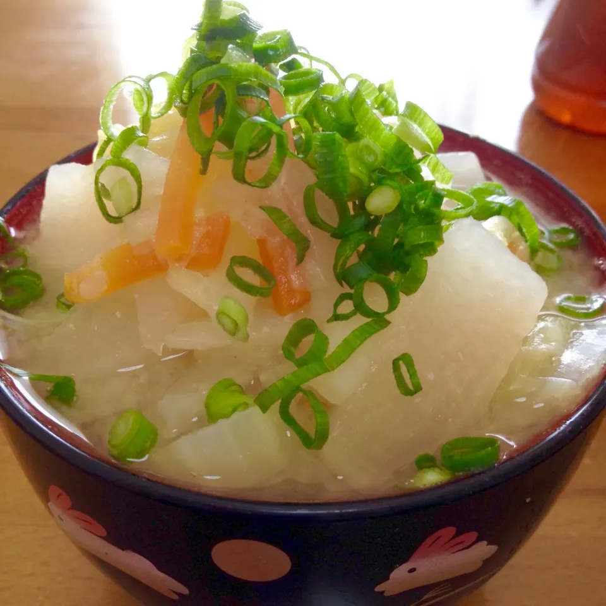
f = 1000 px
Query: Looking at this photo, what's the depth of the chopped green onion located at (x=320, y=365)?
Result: 17.3 cm
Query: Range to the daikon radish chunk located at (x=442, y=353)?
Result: 18.2 cm
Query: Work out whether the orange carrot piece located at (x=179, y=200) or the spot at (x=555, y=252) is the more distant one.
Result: the spot at (x=555, y=252)
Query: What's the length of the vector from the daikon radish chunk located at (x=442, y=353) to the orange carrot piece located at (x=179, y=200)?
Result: 5.6 cm
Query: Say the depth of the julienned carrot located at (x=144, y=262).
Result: 18.9 cm
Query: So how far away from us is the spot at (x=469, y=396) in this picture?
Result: 18.2 cm
